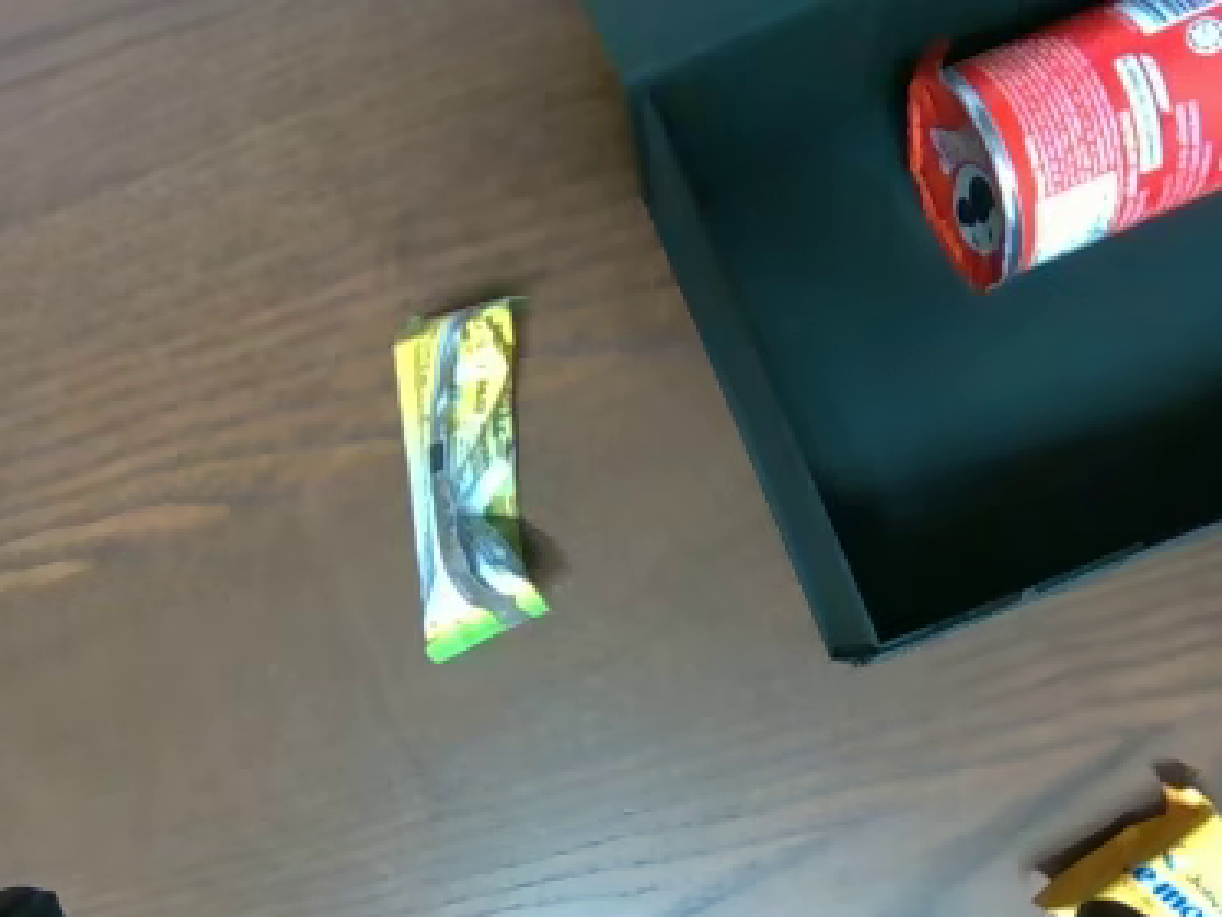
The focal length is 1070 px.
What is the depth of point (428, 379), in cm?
36.8
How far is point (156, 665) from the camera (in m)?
0.405
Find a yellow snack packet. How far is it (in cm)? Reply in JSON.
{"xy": [1171, 869], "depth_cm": 32.4}
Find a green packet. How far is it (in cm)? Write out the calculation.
Position in the image: (454, 353)
Edges: (453, 315), (487, 638)
Apparent span = √((487 − 453)² + (638 − 315)²) = 325 px
Actual span ≈ 11.2 cm
Depth = focal length × actual span ÷ apparent span = 1070 × 11.2 ÷ 325 = 36.9 cm
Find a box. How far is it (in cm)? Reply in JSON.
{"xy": [1000, 438], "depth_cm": 36.2}
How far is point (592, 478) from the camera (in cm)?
38.4
